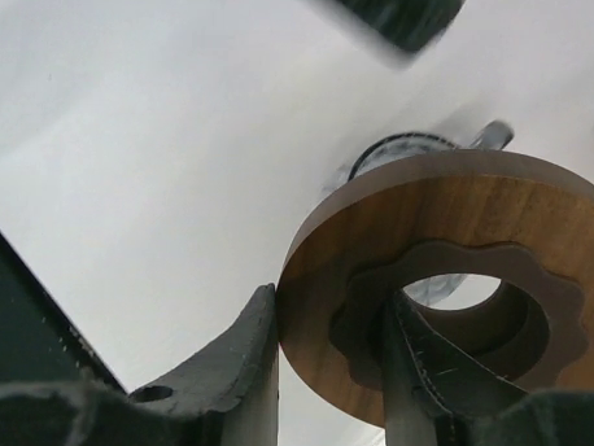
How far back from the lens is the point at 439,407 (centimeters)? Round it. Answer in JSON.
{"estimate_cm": 6}
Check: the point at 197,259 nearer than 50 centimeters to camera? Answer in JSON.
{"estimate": true}
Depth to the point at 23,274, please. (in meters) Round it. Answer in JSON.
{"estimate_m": 0.36}
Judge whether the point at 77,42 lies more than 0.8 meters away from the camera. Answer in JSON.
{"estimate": false}
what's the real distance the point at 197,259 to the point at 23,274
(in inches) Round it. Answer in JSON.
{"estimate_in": 5}
